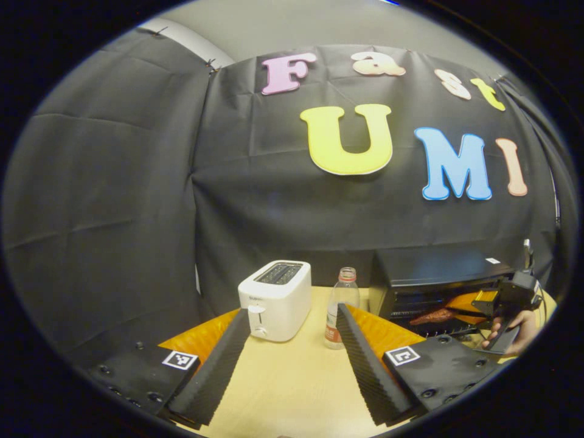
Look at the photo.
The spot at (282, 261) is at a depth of 57 centimeters.
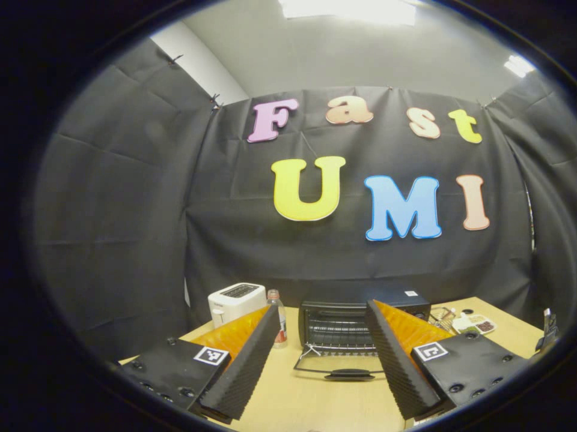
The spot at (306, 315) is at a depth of 45 centimeters.
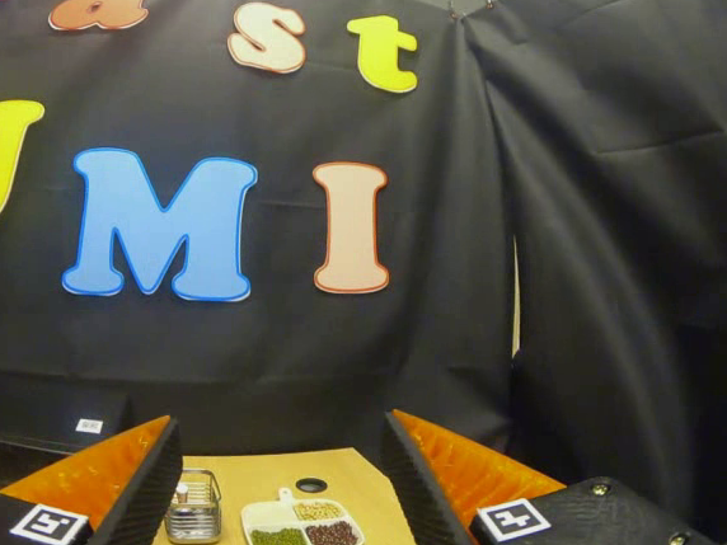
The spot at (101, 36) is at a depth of 60 centimeters.
